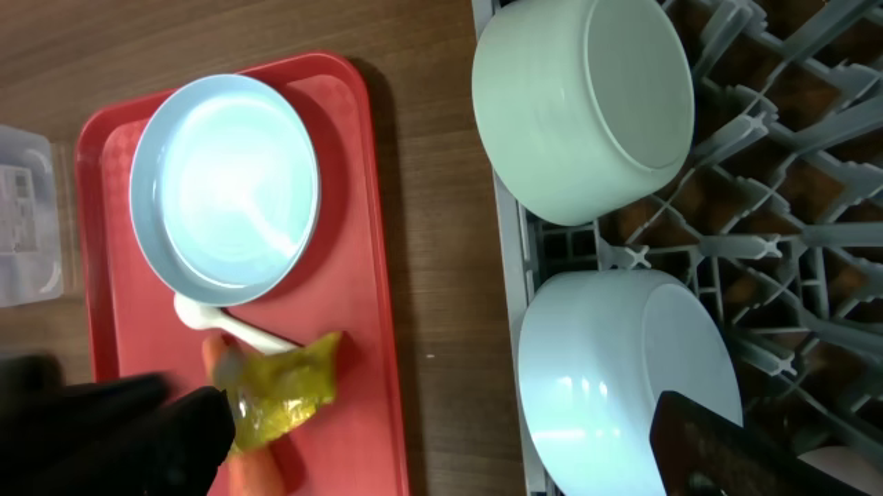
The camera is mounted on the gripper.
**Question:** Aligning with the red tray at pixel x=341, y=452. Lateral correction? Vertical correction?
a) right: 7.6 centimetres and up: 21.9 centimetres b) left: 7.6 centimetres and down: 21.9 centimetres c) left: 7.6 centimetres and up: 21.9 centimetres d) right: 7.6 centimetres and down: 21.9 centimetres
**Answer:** b

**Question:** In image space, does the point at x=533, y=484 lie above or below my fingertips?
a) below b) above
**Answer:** a

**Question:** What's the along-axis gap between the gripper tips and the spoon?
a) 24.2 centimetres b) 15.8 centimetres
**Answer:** a

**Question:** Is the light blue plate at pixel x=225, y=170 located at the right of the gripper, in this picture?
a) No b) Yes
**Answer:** a

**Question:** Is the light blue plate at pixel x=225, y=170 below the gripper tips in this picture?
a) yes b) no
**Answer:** b

